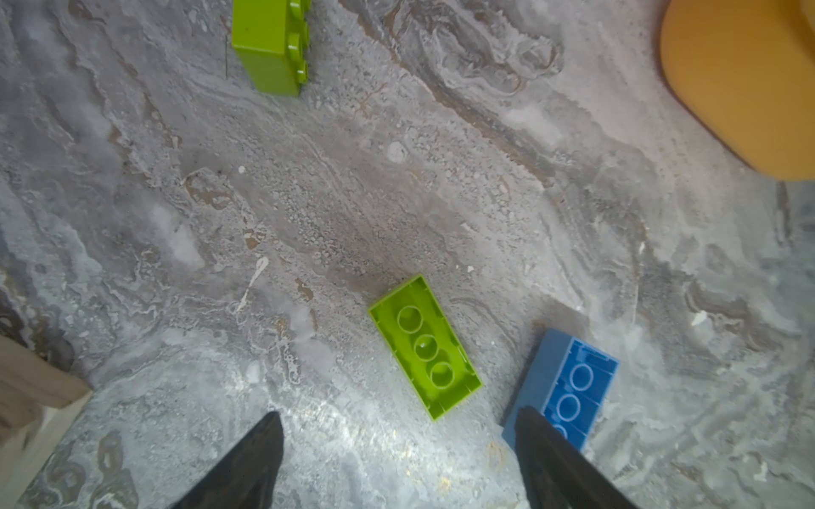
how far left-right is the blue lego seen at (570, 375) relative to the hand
right 8.6 centimeters

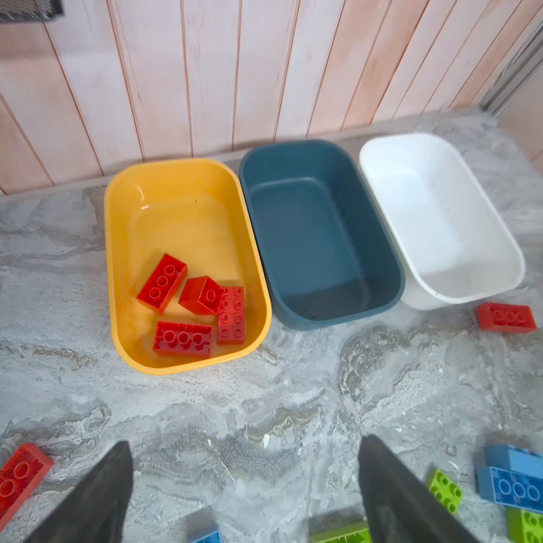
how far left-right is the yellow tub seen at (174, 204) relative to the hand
left 10.2 centimeters

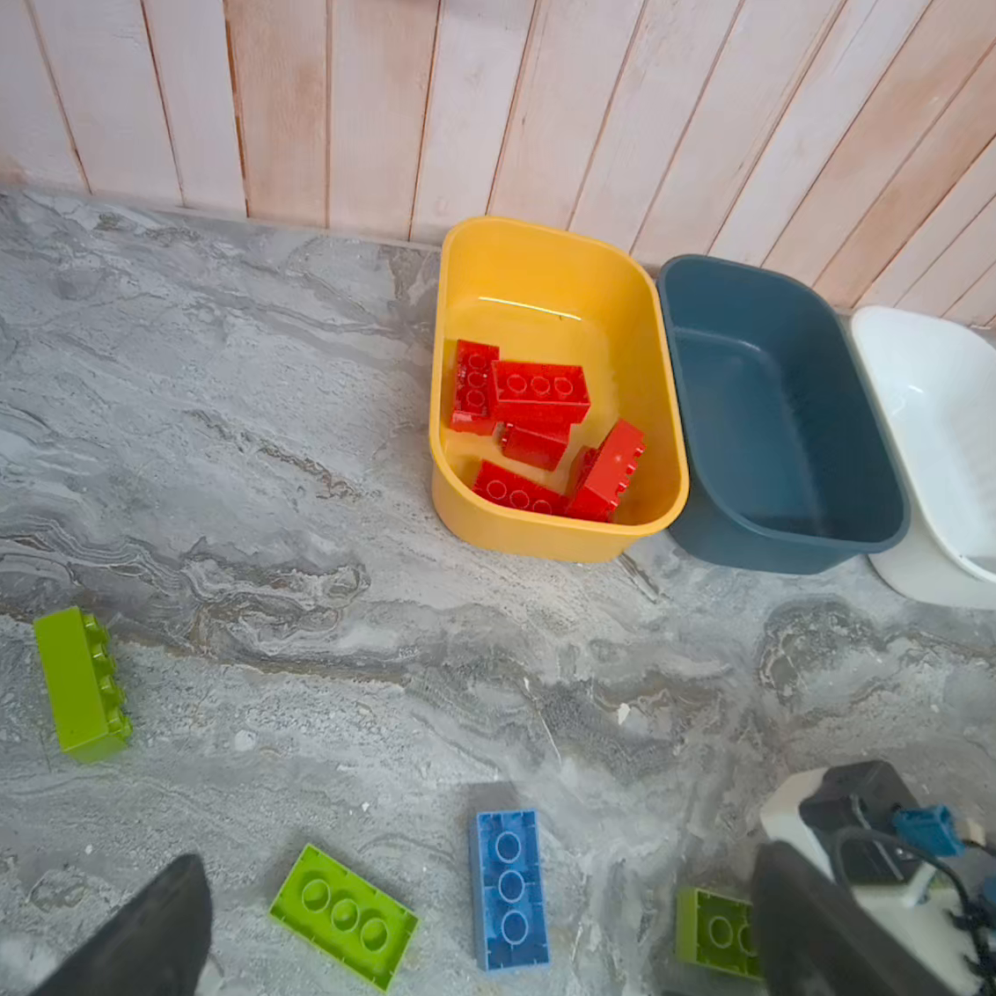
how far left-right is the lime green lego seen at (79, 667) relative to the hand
left 18.8 centimeters

